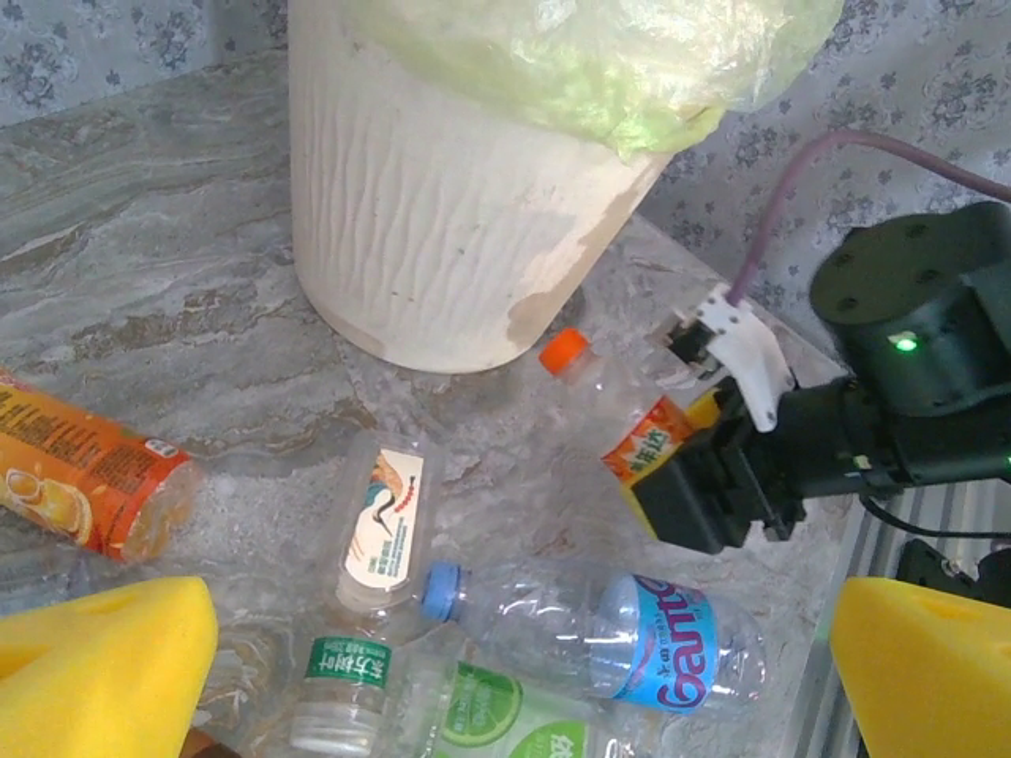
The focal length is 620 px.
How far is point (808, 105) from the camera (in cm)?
58.5
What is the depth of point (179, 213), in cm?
46.7
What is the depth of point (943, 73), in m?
0.52
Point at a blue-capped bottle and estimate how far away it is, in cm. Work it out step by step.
Position in the image: (591, 630)
Edges: (425, 594), (765, 669)
Apparent size = sqrt((765 - 425)^2 + (669 - 594)^2) = 348 px
Actual size ≈ 19.7 cm
Depth = focal length * actual size / apparent size = 620 * 19.7 / 348 = 35.1 cm
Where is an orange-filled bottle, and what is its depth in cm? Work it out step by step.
Position in the image: (97, 482)
Edges: (54, 531), (105, 419)
Apparent size = sqrt((105 - 54)^2 + (531 - 419)^2) = 123 px
Actual size ≈ 5.7 cm
Depth = focal length * actual size / apparent size = 620 * 5.7 / 123 = 28.7 cm
